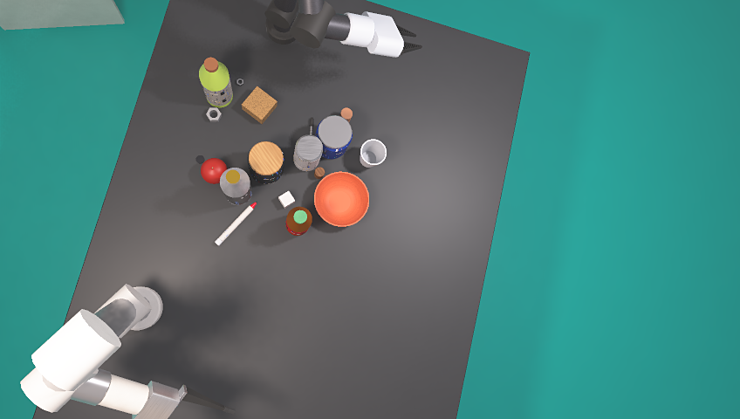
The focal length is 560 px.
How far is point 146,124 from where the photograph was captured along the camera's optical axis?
1.399 m

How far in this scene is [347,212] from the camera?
145.1cm

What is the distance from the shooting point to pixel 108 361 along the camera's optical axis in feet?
4.306

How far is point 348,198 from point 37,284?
3.862 ft

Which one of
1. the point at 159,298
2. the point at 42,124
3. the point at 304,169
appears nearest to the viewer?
the point at 159,298

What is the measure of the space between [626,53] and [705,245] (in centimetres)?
86.8

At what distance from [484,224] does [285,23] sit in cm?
72.5

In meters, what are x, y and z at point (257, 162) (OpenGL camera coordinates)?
(-0.262, 0.109, -1.319)

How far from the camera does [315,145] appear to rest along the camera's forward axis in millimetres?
1340

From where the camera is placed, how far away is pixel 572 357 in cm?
217.7

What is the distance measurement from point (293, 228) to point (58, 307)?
108.3 cm

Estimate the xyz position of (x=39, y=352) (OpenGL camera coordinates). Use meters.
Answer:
(-0.446, -0.193, -0.762)

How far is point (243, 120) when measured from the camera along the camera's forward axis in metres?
1.442

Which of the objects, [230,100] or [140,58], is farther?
[140,58]

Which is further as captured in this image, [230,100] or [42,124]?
[42,124]

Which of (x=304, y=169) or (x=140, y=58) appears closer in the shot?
(x=304, y=169)

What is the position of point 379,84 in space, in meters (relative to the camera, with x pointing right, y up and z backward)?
(0.025, 0.337, -1.517)

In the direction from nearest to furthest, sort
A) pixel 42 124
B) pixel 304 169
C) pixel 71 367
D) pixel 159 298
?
1. pixel 71 367
2. pixel 159 298
3. pixel 304 169
4. pixel 42 124

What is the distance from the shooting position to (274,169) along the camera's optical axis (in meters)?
1.323

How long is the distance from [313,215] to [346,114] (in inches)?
10.59

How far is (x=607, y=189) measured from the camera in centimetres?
229.9

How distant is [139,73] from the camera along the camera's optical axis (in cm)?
204.2

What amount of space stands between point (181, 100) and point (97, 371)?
0.726m
